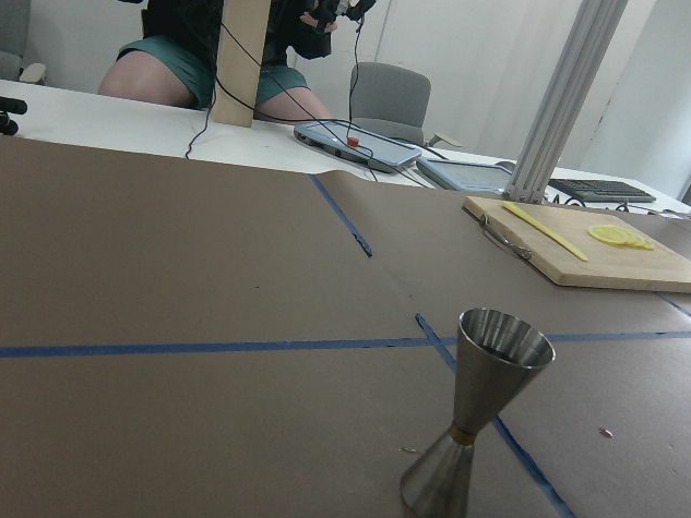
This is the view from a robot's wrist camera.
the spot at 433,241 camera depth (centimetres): 65
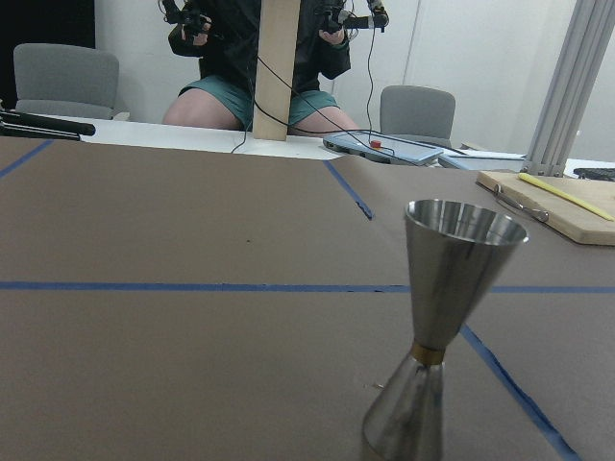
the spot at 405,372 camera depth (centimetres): 21
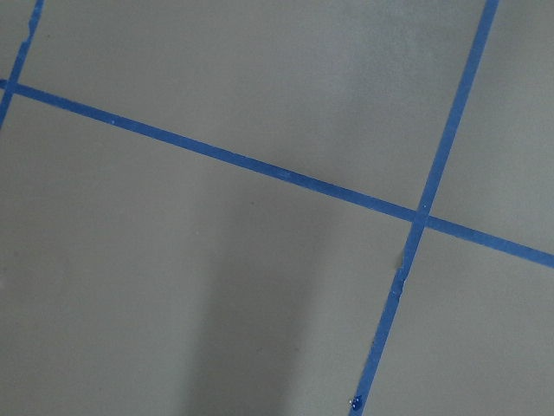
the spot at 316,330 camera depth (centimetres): 34
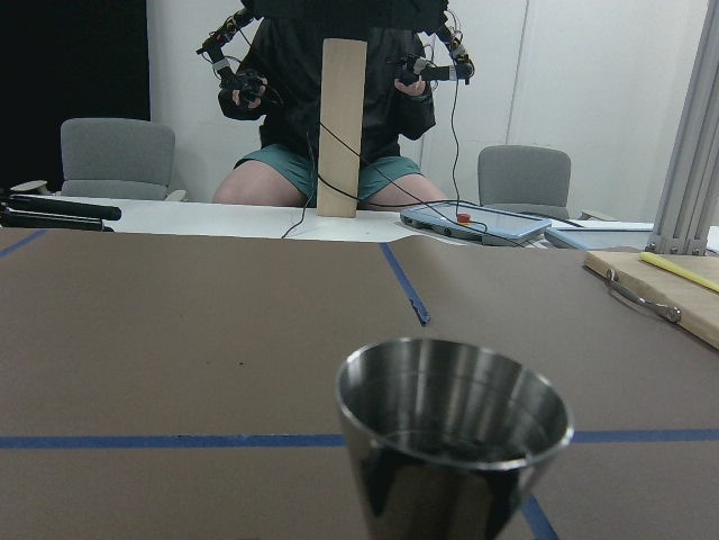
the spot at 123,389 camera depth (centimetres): 31
